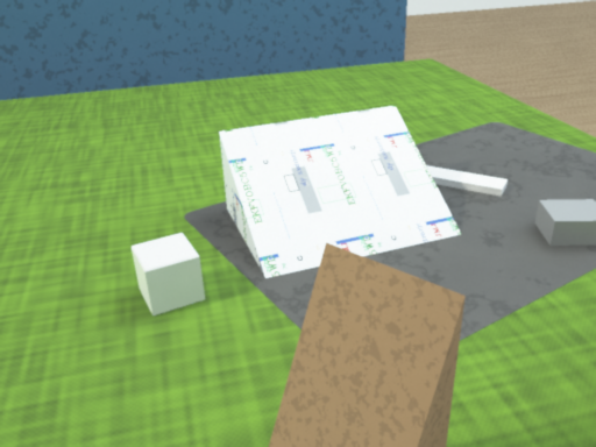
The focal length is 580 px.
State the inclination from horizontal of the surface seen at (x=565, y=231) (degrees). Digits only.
90

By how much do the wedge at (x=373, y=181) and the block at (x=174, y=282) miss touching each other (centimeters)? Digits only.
4

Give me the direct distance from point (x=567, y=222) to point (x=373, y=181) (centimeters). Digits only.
12

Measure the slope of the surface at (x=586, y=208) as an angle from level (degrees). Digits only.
0

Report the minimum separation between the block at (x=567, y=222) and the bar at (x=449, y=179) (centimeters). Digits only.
4

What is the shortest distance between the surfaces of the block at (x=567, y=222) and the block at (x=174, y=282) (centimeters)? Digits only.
21

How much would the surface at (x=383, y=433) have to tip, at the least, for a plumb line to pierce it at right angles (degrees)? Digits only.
63

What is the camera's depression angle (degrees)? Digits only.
29

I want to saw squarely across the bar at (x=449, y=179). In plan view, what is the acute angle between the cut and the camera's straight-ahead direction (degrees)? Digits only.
30

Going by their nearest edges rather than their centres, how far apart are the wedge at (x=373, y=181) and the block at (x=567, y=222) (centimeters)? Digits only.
5

